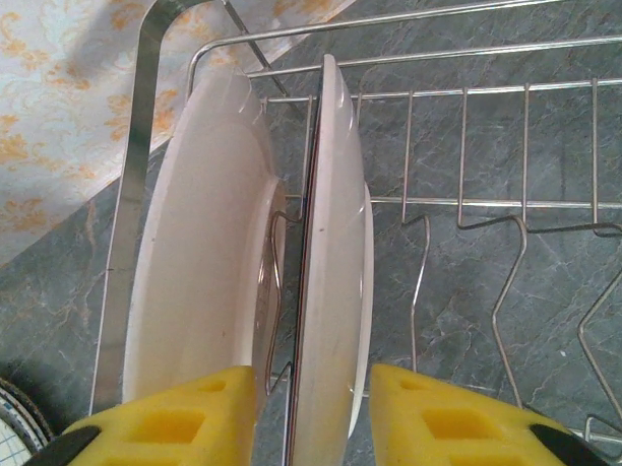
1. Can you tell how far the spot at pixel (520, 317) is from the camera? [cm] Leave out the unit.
21.9
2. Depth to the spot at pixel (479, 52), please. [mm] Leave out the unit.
217
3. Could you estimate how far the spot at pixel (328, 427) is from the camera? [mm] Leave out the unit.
84
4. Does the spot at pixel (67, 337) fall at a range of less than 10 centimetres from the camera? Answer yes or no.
no
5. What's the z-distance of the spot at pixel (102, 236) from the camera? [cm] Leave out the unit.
32.5
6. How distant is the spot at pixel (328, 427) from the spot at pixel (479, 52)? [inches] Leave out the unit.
8.4
